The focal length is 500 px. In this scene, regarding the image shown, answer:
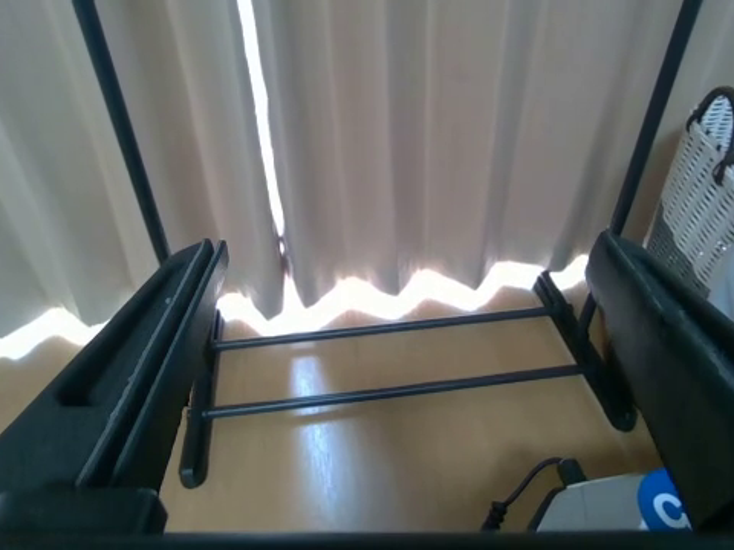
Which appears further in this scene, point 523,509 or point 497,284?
point 497,284

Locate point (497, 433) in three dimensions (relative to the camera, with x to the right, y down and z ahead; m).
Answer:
(0.226, 0.274, 0.877)

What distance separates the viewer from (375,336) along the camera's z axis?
1058 millimetres

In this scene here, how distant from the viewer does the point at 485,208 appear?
100.2cm

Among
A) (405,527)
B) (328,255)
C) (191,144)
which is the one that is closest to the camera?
(405,527)

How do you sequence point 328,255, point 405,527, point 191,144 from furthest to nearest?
point 328,255
point 191,144
point 405,527

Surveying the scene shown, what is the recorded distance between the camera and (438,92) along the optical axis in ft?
2.896

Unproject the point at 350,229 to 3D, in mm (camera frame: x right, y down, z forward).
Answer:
(-35, -94, 1041)

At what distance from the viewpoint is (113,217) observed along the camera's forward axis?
97.5 cm

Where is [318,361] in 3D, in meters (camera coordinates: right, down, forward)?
(-0.098, 0.172, 1.014)

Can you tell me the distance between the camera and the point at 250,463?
2.782ft

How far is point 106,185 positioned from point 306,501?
66.3 cm

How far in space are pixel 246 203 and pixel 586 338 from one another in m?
0.710

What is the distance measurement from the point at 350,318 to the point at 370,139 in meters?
0.395

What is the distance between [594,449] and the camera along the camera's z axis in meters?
0.847

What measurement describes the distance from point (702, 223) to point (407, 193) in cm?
49.5

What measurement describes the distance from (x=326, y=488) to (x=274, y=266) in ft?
1.433

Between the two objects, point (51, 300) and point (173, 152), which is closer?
point (173, 152)

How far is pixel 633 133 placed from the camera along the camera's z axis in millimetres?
963

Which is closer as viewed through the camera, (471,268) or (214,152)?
(214,152)

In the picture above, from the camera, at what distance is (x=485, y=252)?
1.092 m

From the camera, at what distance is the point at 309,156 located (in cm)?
91.4

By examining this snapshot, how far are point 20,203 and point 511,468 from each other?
38.28 inches
